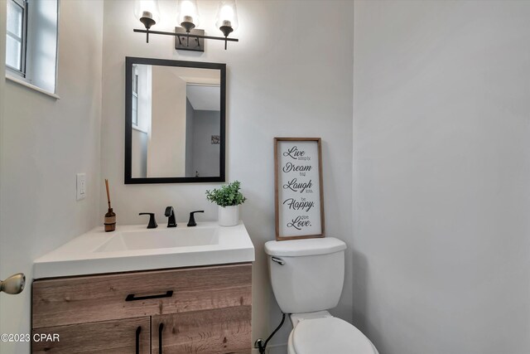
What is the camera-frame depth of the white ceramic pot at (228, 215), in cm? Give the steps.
Edge pixels: (228, 205), (228, 226)
True span across the line of sight ≈ 12.0 cm
Apparent span = 226 - 205 = 21 px
Focal length ≈ 240 px
Distance from the camera = focal length × true span / apparent span = 240 × 12.0 / 21 = 137.1 cm
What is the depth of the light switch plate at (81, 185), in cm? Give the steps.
Edge pixels: (80, 173), (80, 200)
True span across the line of sight ≈ 12.9 cm
Apparent span = 200 - 173 = 27 px
Distance from the camera = focal length × true span / apparent span = 240 × 12.9 / 27 = 114.7 cm
